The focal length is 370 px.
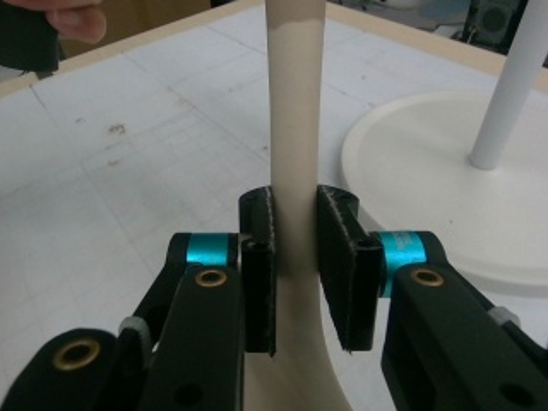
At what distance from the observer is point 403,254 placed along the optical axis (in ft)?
0.263

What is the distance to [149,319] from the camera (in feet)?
0.225

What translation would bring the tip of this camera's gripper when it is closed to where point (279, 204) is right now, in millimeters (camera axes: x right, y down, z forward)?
(-2, -7, -16)

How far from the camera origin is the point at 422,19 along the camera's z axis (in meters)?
2.143

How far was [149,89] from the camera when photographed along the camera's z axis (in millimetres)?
418

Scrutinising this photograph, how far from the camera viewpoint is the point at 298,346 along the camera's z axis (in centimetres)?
9.8

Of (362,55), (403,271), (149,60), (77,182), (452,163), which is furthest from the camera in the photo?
(149,60)

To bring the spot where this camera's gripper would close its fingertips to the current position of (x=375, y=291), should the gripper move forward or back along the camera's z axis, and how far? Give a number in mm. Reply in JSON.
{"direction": "back", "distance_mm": 35}

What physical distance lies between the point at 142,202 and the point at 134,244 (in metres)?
0.041

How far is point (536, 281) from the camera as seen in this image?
0.697 ft

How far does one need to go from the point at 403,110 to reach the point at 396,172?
0.085 metres

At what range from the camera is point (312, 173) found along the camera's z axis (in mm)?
95

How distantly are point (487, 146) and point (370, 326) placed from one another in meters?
0.233

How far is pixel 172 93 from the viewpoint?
40.8 cm

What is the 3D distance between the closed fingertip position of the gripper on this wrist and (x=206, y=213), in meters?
0.174

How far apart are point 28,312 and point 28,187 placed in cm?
13.3

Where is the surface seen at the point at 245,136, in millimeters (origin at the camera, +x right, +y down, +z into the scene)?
(-26, -64, 343)

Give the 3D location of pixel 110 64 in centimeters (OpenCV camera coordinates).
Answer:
(-21.4, -18.5, 47.5)

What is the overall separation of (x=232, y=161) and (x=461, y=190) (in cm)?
17.7

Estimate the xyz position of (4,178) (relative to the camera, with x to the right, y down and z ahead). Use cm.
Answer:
(-24.3, -2.4, 32.2)

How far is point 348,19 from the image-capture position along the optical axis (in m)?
0.519

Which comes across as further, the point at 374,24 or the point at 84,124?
the point at 374,24

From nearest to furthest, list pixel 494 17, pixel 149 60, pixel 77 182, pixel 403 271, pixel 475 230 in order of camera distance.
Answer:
pixel 403 271
pixel 475 230
pixel 77 182
pixel 149 60
pixel 494 17

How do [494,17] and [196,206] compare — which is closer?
[196,206]

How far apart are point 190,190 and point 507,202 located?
22.5 cm

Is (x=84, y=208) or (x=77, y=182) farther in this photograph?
(x=77, y=182)

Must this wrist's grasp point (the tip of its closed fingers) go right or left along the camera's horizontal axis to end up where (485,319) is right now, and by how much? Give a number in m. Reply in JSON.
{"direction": "right", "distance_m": 0.029}
